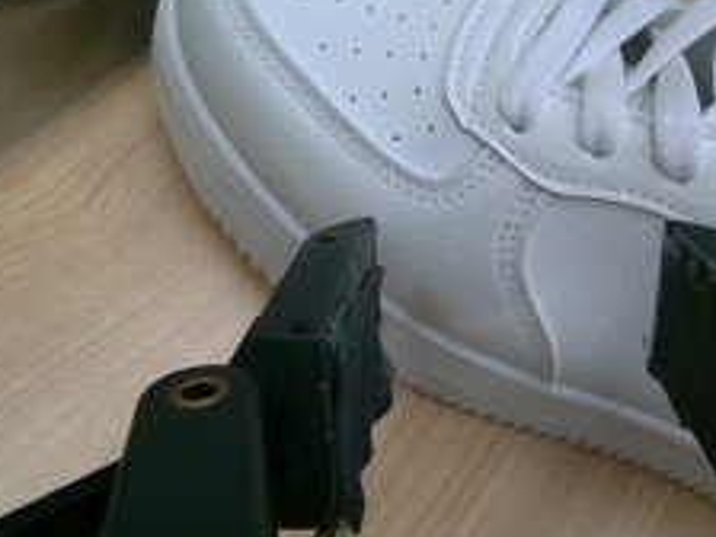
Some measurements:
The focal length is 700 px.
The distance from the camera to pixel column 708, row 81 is 13.6 cm.
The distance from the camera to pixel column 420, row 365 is 16.7 cm.
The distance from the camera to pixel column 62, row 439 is 16.2 cm.
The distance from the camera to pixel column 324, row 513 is 7.7 cm.
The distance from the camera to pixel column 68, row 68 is 19.8 cm.
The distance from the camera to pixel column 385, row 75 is 14.7 cm.
